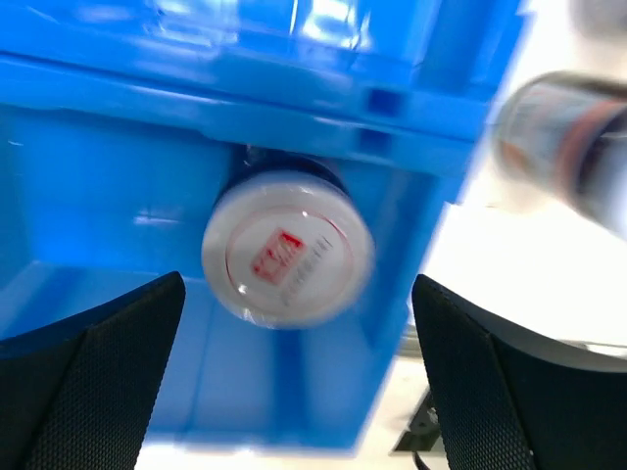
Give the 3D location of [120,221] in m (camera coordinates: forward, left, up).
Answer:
(0.226, 0.114, 0.011)

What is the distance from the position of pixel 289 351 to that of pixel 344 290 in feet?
0.270

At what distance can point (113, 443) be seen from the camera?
0.099 m

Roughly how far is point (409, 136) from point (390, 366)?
0.501ft

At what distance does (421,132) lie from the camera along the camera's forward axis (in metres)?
0.105

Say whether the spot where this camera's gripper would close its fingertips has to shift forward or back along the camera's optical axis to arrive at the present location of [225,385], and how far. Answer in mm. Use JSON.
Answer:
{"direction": "forward", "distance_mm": 37}

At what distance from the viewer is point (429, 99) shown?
99mm

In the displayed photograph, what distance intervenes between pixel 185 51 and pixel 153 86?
0.012 metres

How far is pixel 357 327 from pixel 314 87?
6.55 inches

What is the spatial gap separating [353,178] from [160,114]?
0.141 metres

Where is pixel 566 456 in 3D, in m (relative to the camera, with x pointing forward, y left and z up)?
(0.063, -0.042, -0.036)

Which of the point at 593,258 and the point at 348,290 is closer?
the point at 348,290

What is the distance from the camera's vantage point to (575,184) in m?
0.166

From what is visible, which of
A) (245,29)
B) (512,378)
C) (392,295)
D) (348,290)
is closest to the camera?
(512,378)

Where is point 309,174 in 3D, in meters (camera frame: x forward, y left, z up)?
(0.129, 0.002, 0.022)

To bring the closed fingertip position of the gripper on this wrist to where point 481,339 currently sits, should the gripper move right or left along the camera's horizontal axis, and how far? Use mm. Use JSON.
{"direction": "right", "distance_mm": 45}

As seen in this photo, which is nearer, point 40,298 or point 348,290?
point 348,290

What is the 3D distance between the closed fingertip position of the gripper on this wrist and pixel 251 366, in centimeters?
7.4

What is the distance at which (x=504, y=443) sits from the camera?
0.078 m

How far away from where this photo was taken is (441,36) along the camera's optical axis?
0.182 metres

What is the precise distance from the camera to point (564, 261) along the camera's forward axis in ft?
0.908

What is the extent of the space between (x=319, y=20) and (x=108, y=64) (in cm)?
12.5

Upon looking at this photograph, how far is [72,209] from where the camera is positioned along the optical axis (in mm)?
219

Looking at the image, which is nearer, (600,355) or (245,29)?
(600,355)

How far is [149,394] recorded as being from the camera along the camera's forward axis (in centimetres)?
12.0

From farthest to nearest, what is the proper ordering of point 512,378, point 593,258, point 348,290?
point 593,258
point 348,290
point 512,378

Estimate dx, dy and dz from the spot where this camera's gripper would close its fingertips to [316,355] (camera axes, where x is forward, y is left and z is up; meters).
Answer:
(0.062, -0.008, -0.047)
